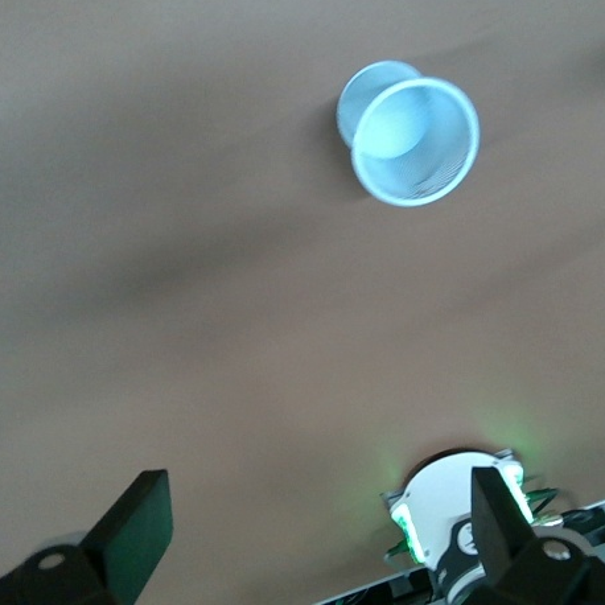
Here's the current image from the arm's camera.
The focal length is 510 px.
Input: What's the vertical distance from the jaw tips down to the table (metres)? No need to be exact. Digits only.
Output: 0.33
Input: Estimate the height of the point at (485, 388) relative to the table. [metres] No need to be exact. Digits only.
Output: 0.00
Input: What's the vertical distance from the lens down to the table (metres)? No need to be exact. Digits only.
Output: 0.44
